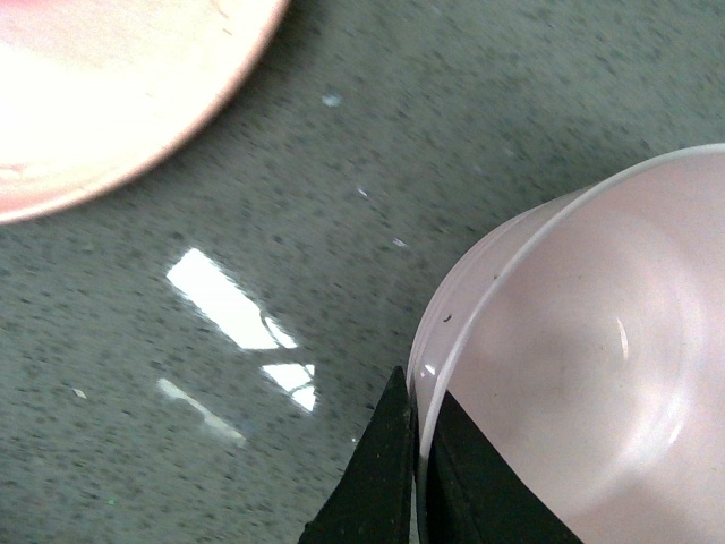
The estimated depth of the spot at pixel column 619, row 158 from the camera is 16.4 cm.
The z-distance from the camera to the spot at pixel column 128, row 528 is 16.9 cm.
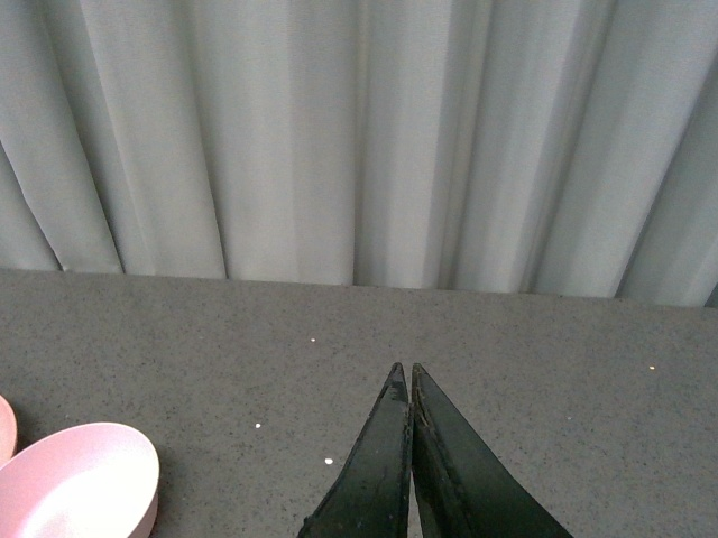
The estimated depth of the spot at pixel column 298, row 48 from the camera is 43.9 cm.
The z-distance from the camera to the spot at pixel column 613, row 130 is 52.1 cm.
